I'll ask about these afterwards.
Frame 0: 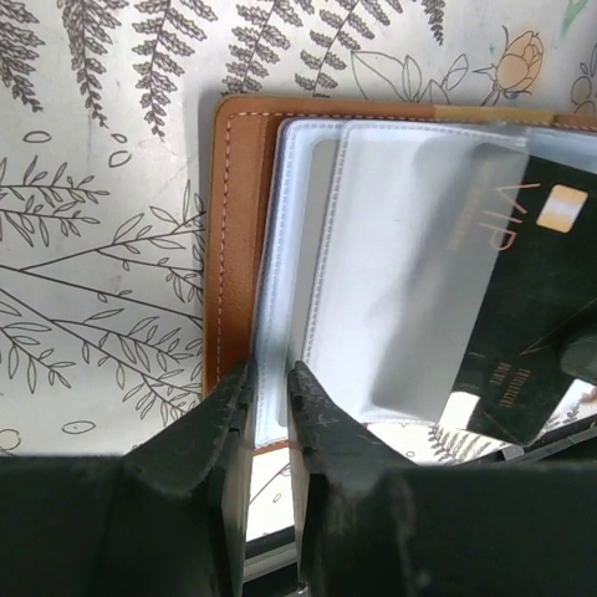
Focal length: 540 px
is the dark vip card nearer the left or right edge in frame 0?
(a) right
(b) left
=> a
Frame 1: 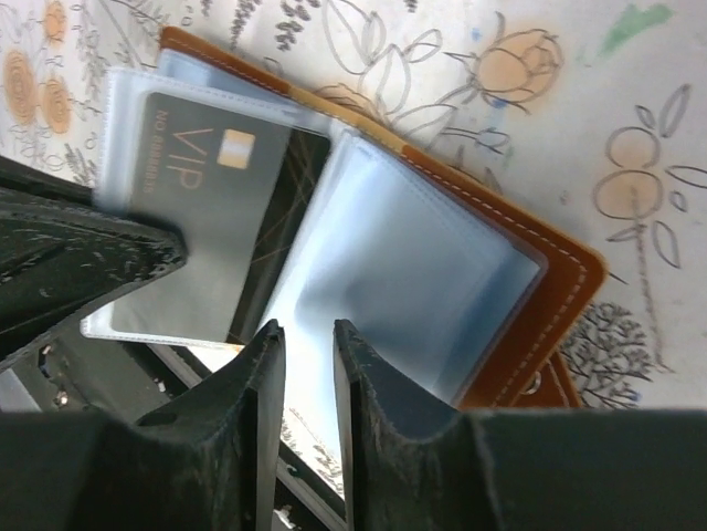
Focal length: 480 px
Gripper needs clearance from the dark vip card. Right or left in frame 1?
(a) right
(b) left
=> a
